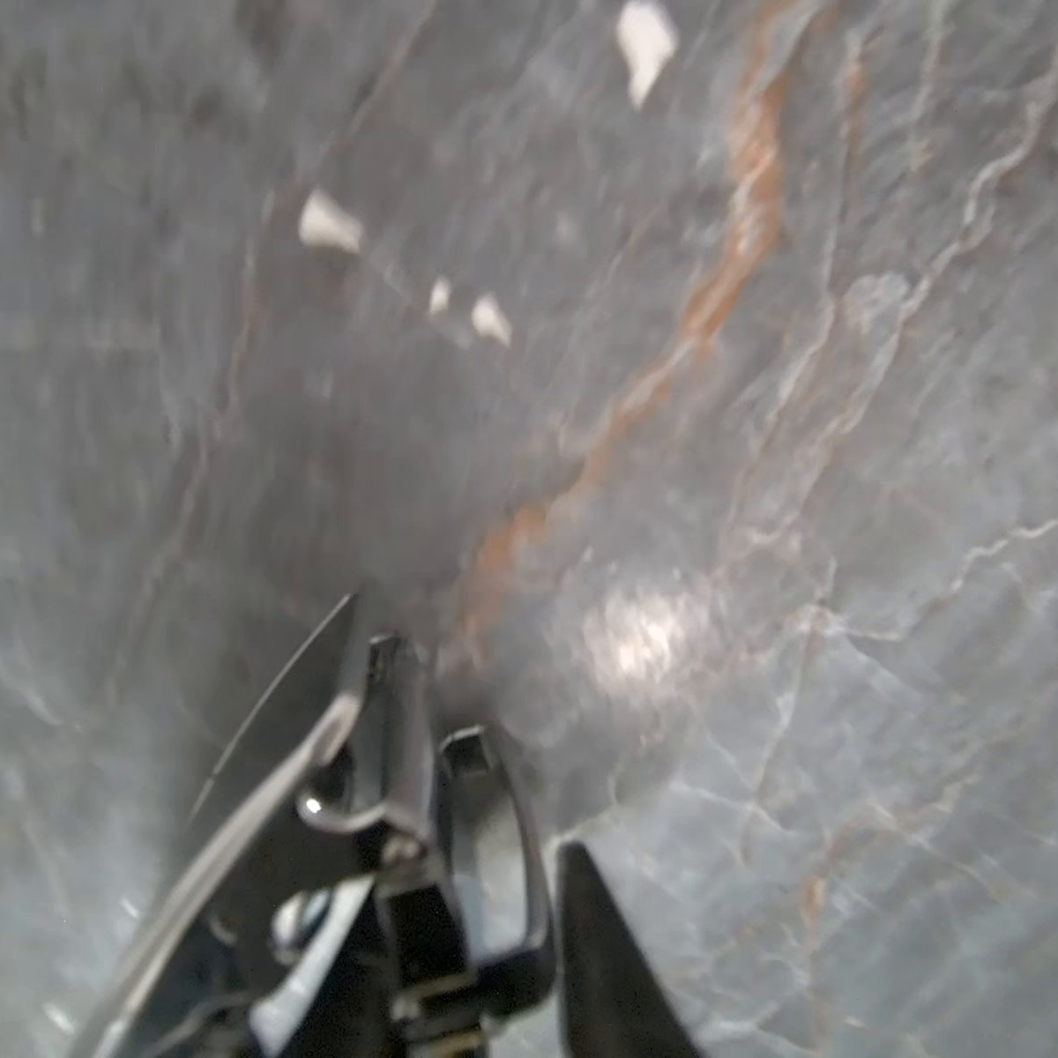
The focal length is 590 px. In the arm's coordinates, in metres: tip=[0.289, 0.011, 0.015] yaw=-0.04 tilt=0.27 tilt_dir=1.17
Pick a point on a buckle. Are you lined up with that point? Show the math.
Buckle: at (405, 778)
Going straight down, the gripper lands at: (505, 868)
Gap right in the image ≈ -0.014 m
Gap up in the image ≈ 0.025 m
Image right, in the arm's axes = (cos(yaw), sin(yaw)) = (cos(-0.04), sin(-0.04)) = (0.999, -0.040)
Image up, in the arm's axes = (-sin(yaw), cos(yaw)) = (0.040, 0.999)
Move = gap right × image right + gap up × image up = -0.014 × (0.999, -0.040) + 0.025 × (0.040, 0.999) = (-0.013, 0.026) m
Target = tip + move = (0.289, 0.011) + (-0.013, 0.026) = (0.276, 0.037) m
Distance to move = √((-0.013)² + 0.026²) = 0.029 m
Lined up (within 0.02 m)? 0.029 ≥ 0.02, so no
